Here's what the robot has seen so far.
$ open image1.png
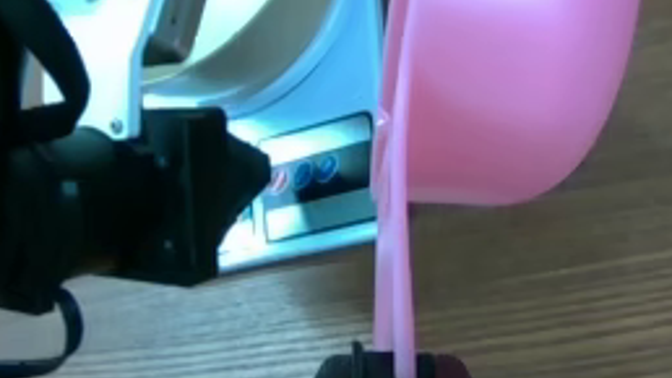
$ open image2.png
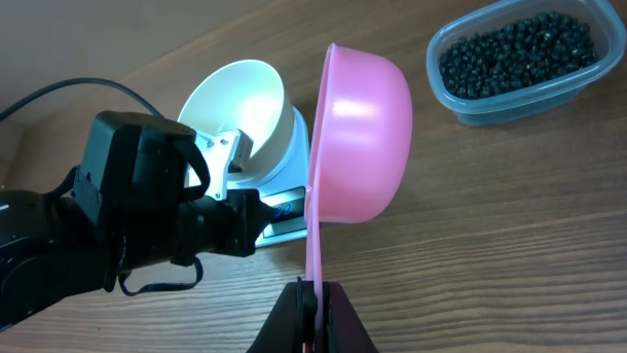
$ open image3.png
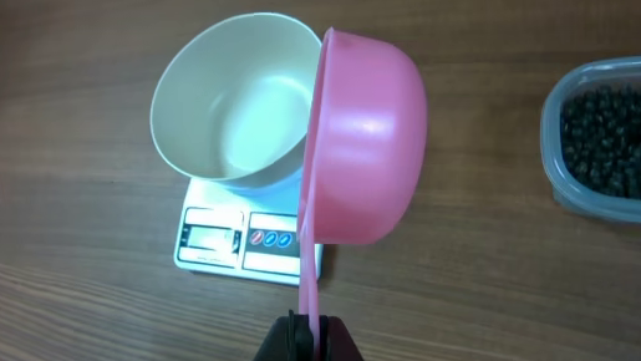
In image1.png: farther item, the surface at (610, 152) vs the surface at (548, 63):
The surface at (610, 152).
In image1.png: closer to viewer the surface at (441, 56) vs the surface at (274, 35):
The surface at (441, 56).
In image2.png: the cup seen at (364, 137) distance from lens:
10.0 cm.
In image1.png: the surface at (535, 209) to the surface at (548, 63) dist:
30.2 cm.
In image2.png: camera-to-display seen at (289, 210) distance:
42.5 cm.
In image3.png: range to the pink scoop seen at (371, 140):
10.6 cm.
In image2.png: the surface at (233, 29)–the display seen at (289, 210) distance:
42.9 cm.
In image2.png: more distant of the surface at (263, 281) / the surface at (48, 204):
The surface at (263, 281).
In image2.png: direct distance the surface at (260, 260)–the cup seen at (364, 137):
37.1 cm.
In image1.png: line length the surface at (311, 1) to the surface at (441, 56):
30.8 cm.
